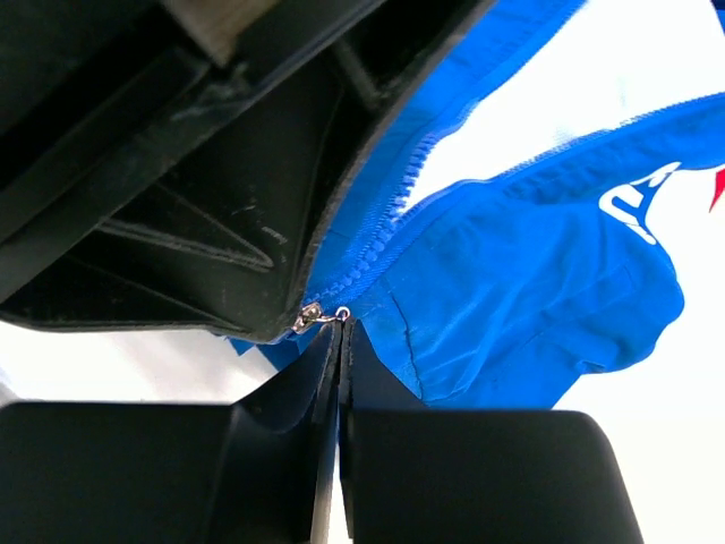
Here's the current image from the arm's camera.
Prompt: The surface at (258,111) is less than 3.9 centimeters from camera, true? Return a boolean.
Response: False

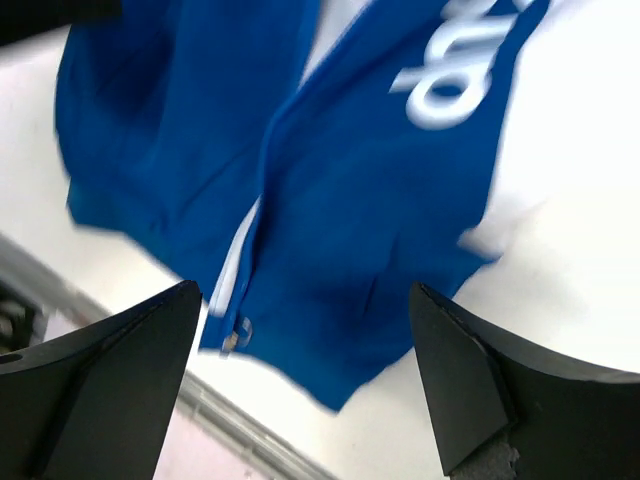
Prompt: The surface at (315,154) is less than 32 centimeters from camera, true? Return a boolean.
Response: True

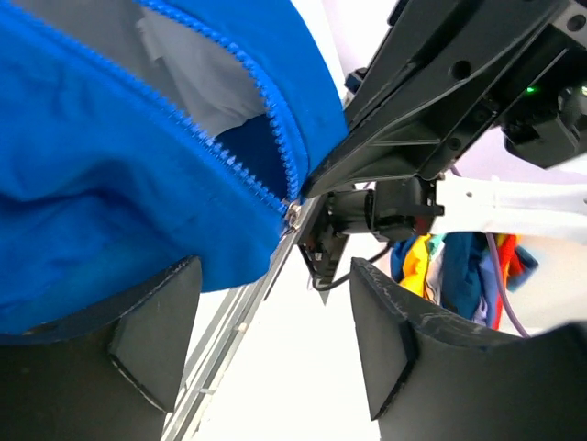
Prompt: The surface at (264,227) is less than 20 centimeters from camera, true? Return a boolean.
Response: True

